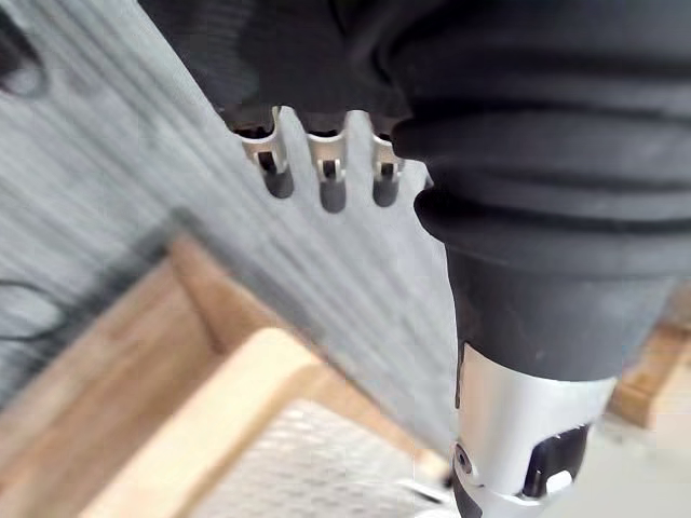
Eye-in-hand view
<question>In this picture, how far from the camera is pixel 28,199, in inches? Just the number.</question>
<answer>17.8</answer>
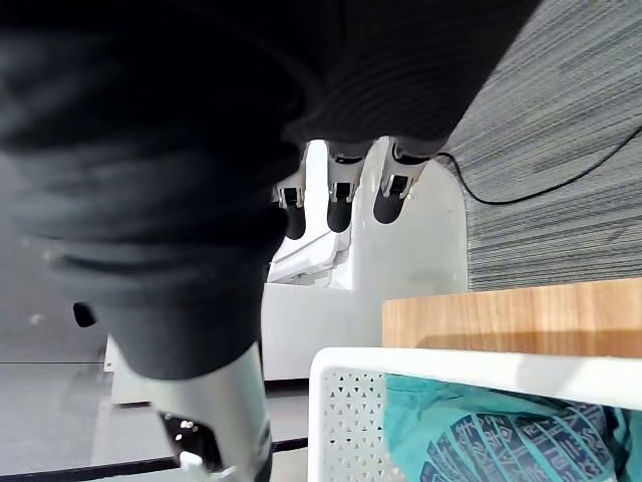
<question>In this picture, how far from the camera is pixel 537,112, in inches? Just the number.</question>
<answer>27.3</answer>
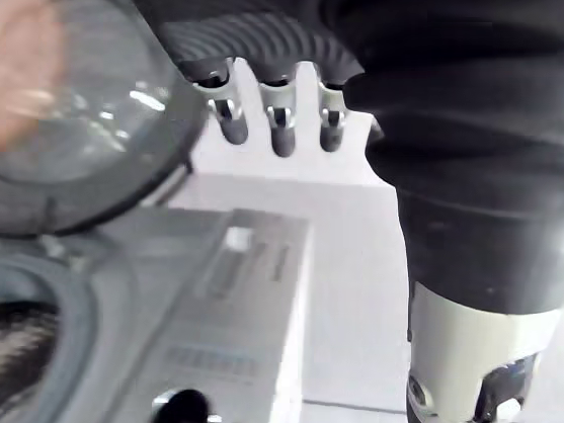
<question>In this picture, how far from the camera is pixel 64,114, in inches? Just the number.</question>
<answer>16.8</answer>
